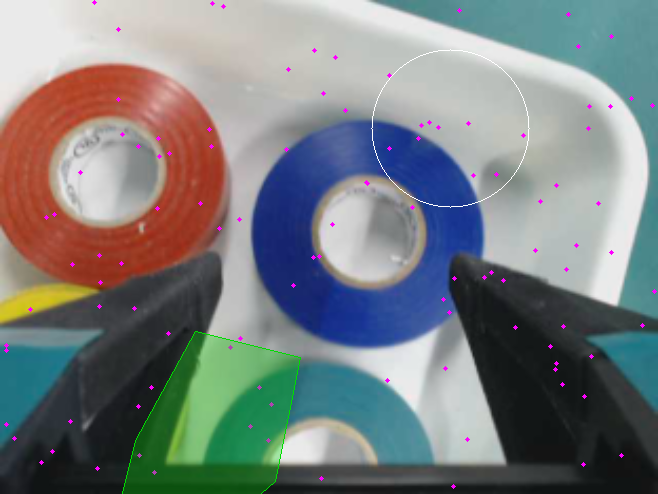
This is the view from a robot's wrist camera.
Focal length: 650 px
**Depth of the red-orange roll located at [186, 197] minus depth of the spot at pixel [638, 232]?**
Around -1.3 inches

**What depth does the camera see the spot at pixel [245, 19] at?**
Around 8.3 inches

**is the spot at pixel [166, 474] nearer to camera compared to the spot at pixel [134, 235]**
Yes

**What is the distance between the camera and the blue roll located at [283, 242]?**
Around 8.3 inches

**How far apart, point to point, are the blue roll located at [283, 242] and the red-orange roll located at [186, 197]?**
Around 1.3 inches

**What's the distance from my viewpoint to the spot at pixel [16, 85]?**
Around 9.1 inches

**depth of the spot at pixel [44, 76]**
Around 9.2 inches

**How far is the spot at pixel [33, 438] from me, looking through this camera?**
Around 3.5 inches

